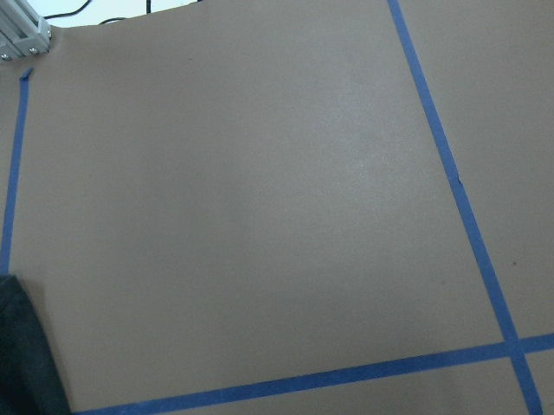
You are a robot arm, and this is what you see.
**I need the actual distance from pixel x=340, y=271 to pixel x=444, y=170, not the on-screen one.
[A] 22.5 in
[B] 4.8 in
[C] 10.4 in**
B

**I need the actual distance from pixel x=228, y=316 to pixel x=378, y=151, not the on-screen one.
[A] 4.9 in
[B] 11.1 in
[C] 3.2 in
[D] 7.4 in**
D

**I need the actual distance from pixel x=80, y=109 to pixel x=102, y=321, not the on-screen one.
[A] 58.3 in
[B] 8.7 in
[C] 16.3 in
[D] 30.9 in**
B

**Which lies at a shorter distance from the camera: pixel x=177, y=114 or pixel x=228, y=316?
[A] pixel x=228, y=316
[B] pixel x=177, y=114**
A

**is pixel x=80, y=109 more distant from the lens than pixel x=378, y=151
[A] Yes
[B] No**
A

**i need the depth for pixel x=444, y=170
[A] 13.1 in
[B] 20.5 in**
A

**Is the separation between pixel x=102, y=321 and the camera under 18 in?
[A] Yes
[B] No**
A

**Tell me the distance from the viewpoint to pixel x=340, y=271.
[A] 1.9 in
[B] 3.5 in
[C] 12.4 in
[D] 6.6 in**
C

